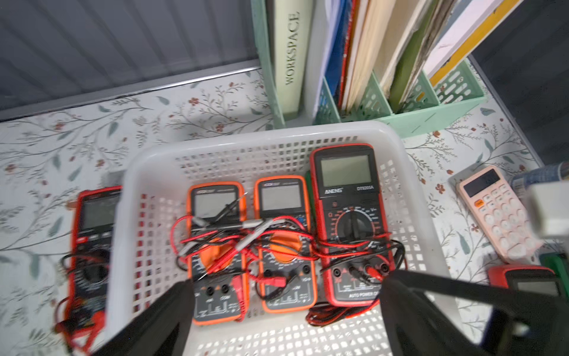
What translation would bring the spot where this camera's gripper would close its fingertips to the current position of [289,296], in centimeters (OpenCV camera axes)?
(0.7, 9.4, 16.4)

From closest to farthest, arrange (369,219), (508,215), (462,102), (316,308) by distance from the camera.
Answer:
1. (369,219)
2. (316,308)
3. (462,102)
4. (508,215)

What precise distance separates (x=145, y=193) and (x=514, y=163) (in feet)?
2.05

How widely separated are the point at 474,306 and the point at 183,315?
1.360ft

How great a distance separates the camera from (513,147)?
0.39 m

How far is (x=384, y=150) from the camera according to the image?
0.892 feet

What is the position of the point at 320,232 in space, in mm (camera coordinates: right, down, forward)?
(47, 67, 259)

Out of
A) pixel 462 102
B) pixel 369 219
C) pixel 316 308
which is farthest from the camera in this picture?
pixel 462 102

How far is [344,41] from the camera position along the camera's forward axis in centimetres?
26.1

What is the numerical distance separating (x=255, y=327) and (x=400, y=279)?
249 mm

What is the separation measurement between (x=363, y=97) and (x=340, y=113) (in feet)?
0.15

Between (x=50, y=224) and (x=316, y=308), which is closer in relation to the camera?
(x=316, y=308)

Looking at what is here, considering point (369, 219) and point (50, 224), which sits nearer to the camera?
point (369, 219)

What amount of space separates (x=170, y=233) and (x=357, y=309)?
10.20 inches

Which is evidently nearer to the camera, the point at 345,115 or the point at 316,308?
the point at 316,308

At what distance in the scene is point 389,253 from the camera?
242 millimetres

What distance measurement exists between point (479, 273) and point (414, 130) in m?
0.24

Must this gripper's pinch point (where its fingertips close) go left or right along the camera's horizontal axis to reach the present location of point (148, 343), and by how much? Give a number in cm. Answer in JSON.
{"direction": "left", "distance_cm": 4.7}

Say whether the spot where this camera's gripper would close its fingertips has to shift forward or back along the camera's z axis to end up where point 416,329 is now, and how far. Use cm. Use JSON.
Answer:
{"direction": "back", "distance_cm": 2.6}

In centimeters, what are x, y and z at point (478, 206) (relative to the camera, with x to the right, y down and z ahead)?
(32.6, 4.5, 33.5)

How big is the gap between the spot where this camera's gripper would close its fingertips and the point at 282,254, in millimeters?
179

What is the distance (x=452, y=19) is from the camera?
247 mm

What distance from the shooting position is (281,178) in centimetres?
30.1

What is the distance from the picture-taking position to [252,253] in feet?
0.87

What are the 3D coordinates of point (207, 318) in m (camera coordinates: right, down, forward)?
(-0.097, 0.167, 0.252)

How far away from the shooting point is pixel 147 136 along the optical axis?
36.2cm

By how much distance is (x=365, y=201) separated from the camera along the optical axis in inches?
10.06
